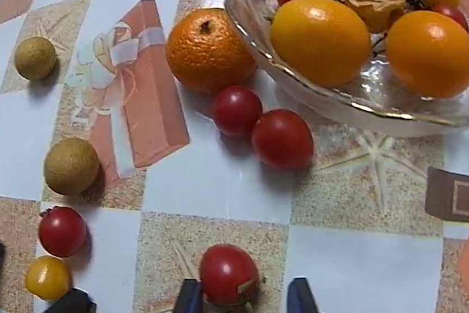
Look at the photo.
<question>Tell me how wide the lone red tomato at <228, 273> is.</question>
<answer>around 2.2 centimetres</answer>
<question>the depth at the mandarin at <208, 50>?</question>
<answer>around 11.8 centimetres</answer>
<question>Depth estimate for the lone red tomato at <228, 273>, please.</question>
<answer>around 11.6 centimetres</answer>
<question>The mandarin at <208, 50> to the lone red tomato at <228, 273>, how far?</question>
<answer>around 8.1 centimetres</answer>
